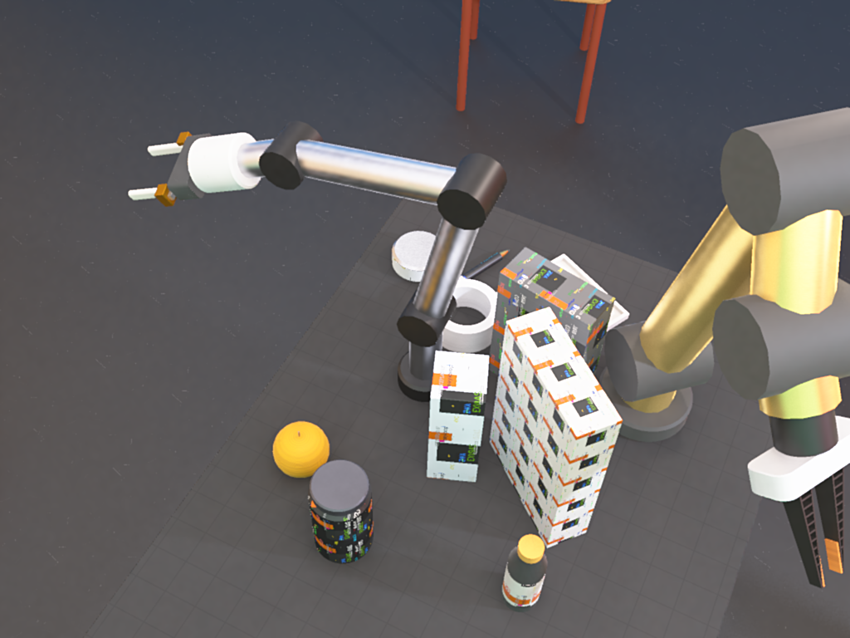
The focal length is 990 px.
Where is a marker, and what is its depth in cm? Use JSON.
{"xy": [484, 265], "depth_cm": 157.9}
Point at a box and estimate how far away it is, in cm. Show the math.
Position in the image: (551, 426)
Edge pixels: (504, 336), (594, 503)
Apparent size = sqrt((594 - 504)**2 + (503 - 336)**2) = 190 px
Actual size ~ 23.9 cm
Distance from the camera = focal length * actual size / apparent size = 990 * 23.9 / 190 = 124.5 cm
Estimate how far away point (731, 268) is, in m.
1.05
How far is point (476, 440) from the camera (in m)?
1.27
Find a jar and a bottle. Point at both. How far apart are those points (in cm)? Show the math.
Jar: at (341, 511), depth ~ 116.3 cm
Bottle: at (525, 574), depth ~ 115.9 cm
Offset in the image plane ~ 22.7 cm
Depth offset = 116.3 - 115.9 = 0.4 cm
Straight-line distance = sqrt(offset in the image plane**2 + depth offset**2) = sqrt(22.7**2 + 0.4**2) = 22.7 cm
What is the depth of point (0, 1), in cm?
346.2
